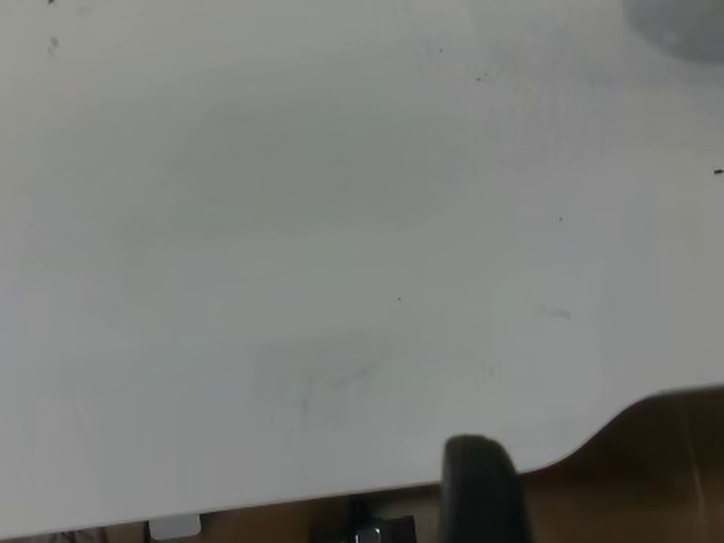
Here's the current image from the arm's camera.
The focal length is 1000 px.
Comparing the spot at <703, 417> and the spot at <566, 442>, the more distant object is the spot at <703, 417>.
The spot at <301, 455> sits 15.9 inches from the camera.
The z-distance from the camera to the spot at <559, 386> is 16.2 inches.
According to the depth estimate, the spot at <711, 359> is 16.3 inches from the camera.
